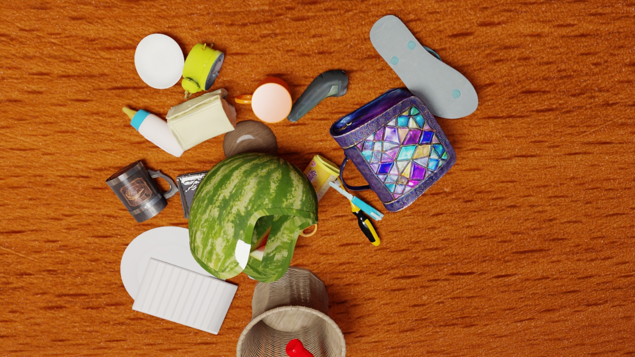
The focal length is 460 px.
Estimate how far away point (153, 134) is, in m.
0.91
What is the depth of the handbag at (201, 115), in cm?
90.0
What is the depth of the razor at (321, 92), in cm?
93.7
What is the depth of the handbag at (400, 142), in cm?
94.0
